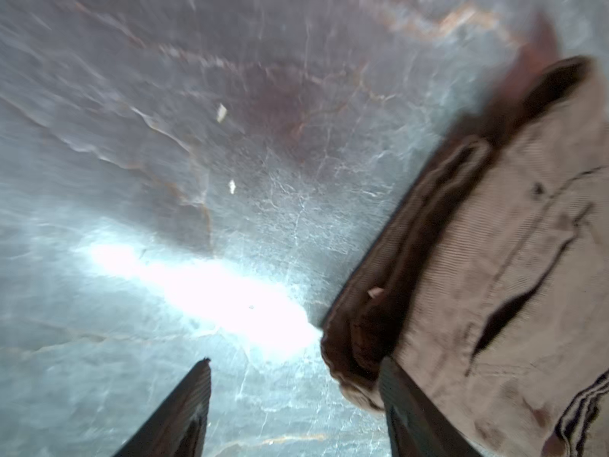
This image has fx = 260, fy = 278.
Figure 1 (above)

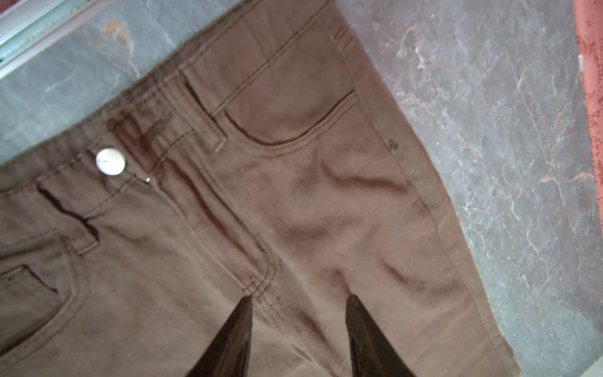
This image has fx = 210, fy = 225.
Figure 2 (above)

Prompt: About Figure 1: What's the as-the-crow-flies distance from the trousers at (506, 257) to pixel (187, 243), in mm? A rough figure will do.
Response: 176 mm

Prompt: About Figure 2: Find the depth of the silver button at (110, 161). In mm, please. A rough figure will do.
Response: 142 mm

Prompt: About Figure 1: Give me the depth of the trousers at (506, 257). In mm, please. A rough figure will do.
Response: 153 mm

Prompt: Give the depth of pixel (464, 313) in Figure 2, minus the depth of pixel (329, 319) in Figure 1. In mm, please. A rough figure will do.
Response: 135 mm

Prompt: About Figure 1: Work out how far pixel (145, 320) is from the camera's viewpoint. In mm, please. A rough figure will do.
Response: 125 mm

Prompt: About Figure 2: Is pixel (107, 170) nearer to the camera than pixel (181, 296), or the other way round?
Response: pixel (107, 170)

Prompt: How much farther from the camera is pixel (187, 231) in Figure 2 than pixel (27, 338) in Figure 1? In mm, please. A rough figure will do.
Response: 55 mm

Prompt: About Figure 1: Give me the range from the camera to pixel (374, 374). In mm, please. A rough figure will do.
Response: 147 mm

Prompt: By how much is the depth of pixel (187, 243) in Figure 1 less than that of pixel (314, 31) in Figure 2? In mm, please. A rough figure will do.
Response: 50 mm

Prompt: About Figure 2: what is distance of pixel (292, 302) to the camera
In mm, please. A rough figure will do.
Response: 206 mm

